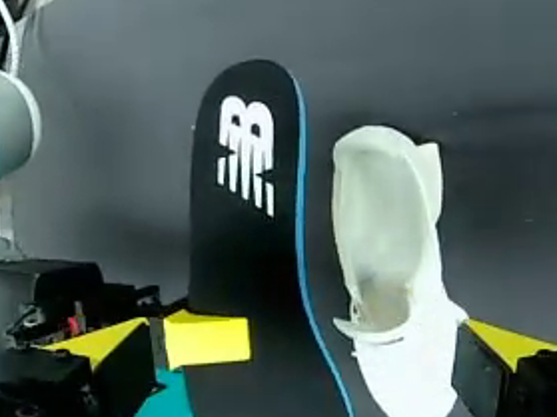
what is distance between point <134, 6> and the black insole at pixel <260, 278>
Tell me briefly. Just about 559 mm.
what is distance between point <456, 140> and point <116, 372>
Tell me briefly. Just about 367 mm.
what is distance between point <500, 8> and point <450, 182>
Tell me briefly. Just about 185 mm.
